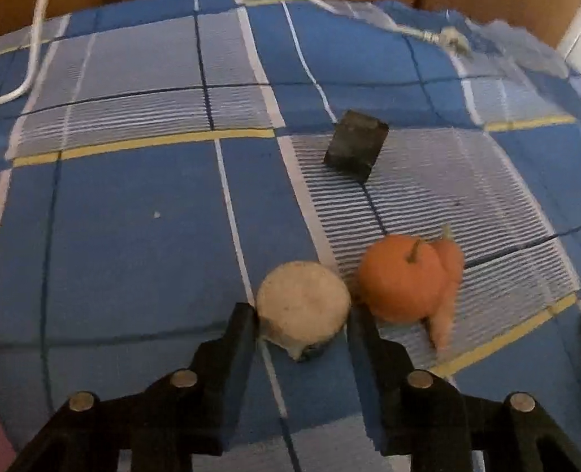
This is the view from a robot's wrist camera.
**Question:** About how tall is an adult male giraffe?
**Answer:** Around 5 to 5.5 metres.

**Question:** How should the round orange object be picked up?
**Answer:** Gently, around its sides, without squeezing hard.

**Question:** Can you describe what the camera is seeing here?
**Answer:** A dark gripper reaches in from the bottom of the view, with a round pale object between its fingers. Beside it are a round orange object and a carrot-like item, and a small dark block sits farther back. Everything rests on a blue plaid cloth with white and yellow stripes.

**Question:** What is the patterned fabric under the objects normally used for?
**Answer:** Cloth like this is normally used to cover a surface such as a bed or a table.

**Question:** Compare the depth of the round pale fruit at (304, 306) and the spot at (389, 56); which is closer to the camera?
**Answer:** the round pale fruit at (304, 306)

